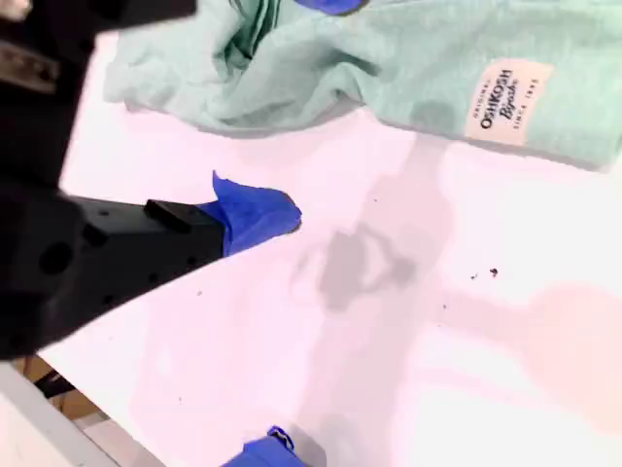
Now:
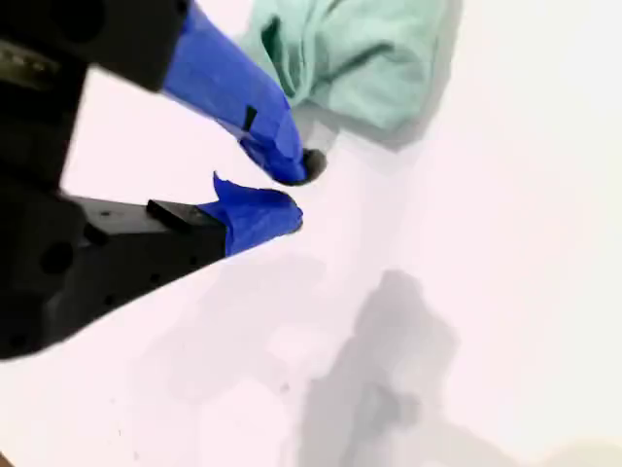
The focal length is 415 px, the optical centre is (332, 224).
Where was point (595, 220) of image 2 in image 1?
[352, 156]
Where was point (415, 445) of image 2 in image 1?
[258, 306]
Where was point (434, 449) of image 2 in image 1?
[268, 307]
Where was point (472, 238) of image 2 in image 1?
[287, 166]
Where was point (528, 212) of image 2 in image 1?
[317, 147]
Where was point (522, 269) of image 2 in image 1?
[314, 191]
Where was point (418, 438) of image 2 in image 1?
[259, 302]
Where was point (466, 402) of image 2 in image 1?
[284, 279]
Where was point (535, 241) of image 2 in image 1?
[321, 170]
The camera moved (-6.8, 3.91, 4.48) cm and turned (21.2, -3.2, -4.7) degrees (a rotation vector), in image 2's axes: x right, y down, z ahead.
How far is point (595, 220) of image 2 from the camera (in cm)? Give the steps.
In image 1: (352, 156)
Lens distortion: too large to triangulate
Depth by eye: about 14.2 cm
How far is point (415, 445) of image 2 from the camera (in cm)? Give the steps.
In image 1: (258, 306)
Lens distortion: too large to triangulate
Depth by eye: about 15.9 cm
